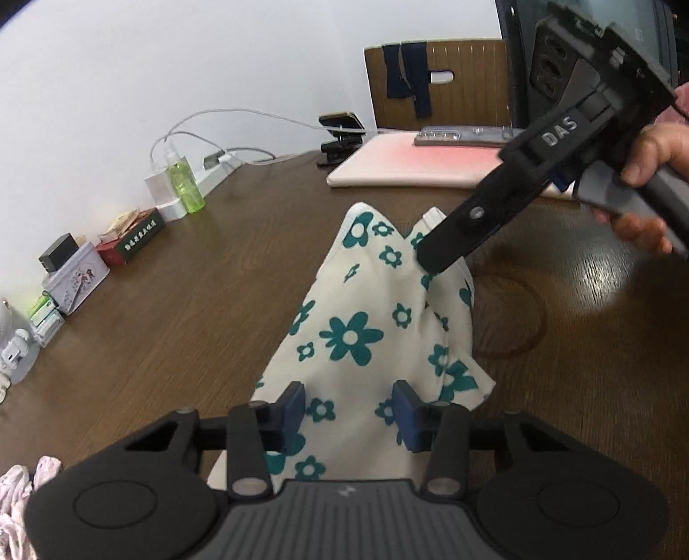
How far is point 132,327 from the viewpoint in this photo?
290 millimetres

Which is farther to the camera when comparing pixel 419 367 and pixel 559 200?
pixel 559 200

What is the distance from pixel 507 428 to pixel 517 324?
0.13 metres

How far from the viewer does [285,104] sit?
75.0cm

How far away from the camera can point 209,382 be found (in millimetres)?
212

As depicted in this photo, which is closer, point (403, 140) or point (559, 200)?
point (559, 200)

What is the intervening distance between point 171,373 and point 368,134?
1.440ft

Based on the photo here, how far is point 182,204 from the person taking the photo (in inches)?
18.68

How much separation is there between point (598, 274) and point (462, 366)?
143 mm

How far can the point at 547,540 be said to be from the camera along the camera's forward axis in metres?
0.04

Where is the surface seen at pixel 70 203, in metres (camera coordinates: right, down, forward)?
(-0.442, -0.135, 0.386)

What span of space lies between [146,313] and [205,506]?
314mm

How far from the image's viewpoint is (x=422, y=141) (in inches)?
16.46

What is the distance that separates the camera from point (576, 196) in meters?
0.16

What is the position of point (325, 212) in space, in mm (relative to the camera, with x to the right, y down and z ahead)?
(-20, -74, 355)

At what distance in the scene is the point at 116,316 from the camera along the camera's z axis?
31.6cm

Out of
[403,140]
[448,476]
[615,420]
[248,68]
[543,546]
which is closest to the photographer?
[543,546]
